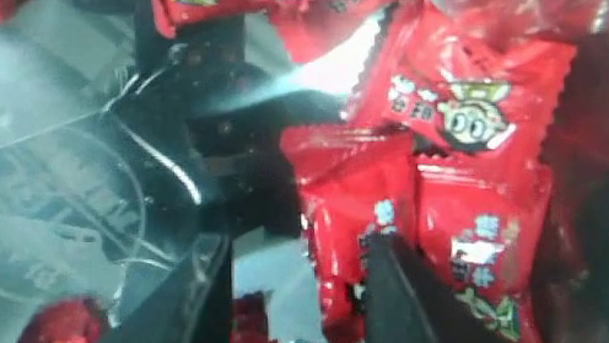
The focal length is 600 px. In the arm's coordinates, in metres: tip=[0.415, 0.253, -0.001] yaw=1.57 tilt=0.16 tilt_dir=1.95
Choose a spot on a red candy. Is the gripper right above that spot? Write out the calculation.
Red candy: pixel (355, 175)
Where the gripper would land: (304, 278)
Gap right in the image: about 0.008 m
Gap up in the image: about 0.023 m
Image right, in the arm's axes = (cos(yaw), sin(yaw)) = (cos(1.57), sin(1.57)) = (0.001, 1.000)
Image up, in the arm's axes = (-sin(yaw), cos(yaw)) = (-1.000, 0.001)
Move = gap right * image right + gap up * image up = 0.008 * (0.001, 1.000) + 0.023 * (-1.000, 0.001) = (-0.023, 0.008) m
Target = tip + move = (0.415, 0.253) + (-0.023, 0.008) = (0.392, 0.261) m
Length of the move = sqrt((-0.023)^2 + 0.008^2) = 0.024 m
Lined up (within 0.02 m)? 0.024 >= 0.02, so no
